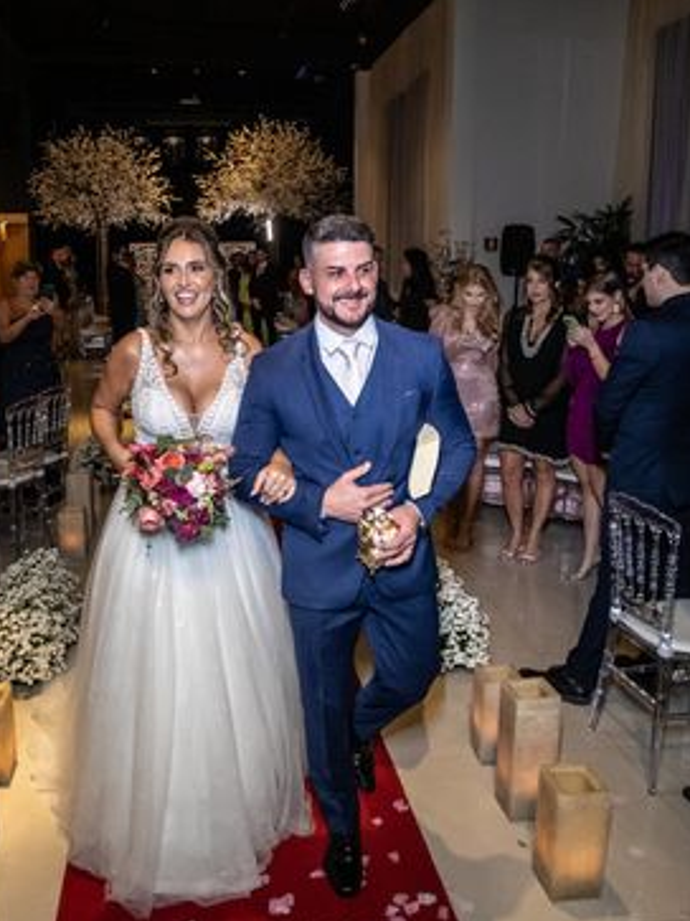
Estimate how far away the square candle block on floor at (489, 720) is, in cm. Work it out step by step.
Endpoints: (502, 664), (480, 763)
True size ≈ 39.3 cm
Apparent size = √((502 − 480)² + (763 − 664)²) = 101 px
Focal length ≈ 900 px
Distance from the camera = focal length × true size ÷ apparent size = 900 × 39.3 ÷ 101 = 350.2 cm
